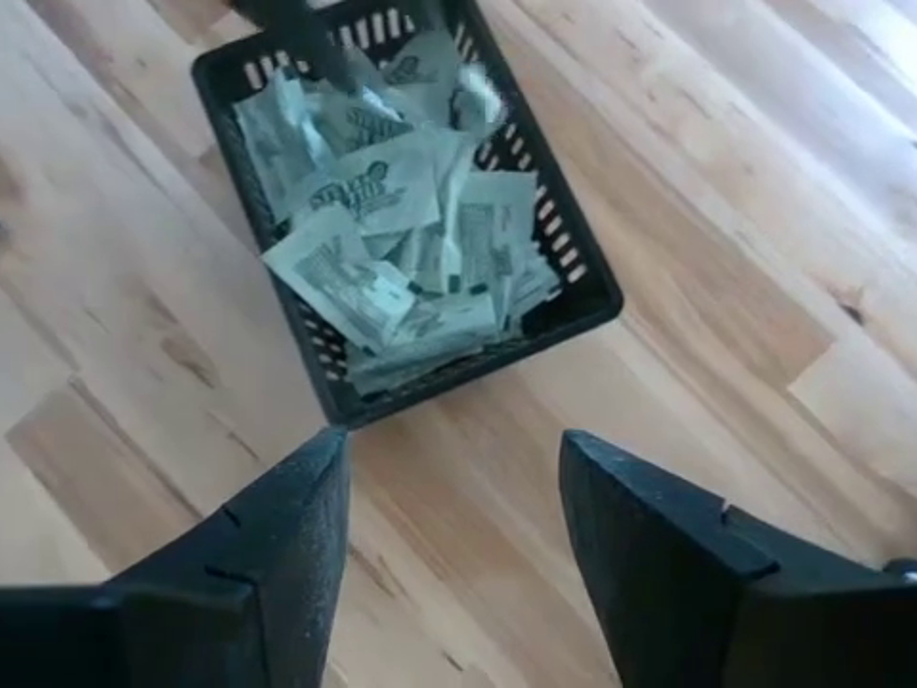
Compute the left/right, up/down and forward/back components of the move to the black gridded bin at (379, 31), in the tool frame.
left 22 millimeters, then up 87 millimeters, then forward 191 millimeters
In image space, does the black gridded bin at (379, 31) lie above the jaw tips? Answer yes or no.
yes
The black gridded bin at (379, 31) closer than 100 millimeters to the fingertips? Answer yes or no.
no
